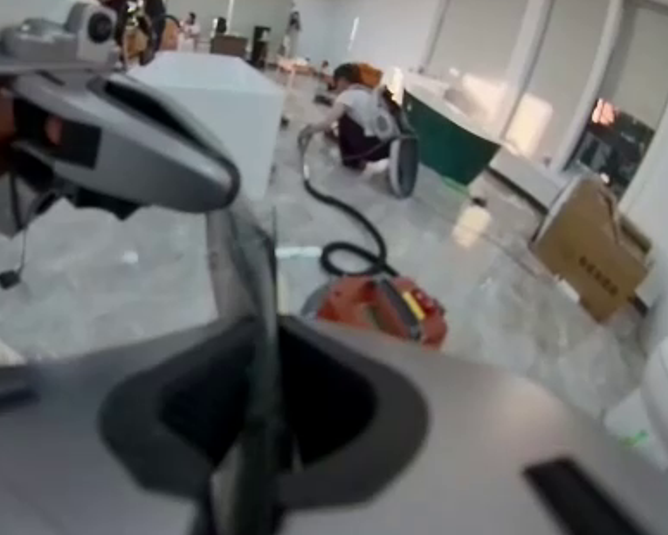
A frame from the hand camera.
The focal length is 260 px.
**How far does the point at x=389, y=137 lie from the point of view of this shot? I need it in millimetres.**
The point at x=389, y=137 sits about 1638 mm away.

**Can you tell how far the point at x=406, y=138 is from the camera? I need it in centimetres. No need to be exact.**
It's 165 cm away.

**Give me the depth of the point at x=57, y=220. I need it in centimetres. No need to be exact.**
About 73 cm.

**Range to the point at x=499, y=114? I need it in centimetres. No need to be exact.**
I'd say 286 cm.

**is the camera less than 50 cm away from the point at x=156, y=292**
No.

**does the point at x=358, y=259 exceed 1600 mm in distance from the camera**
No.

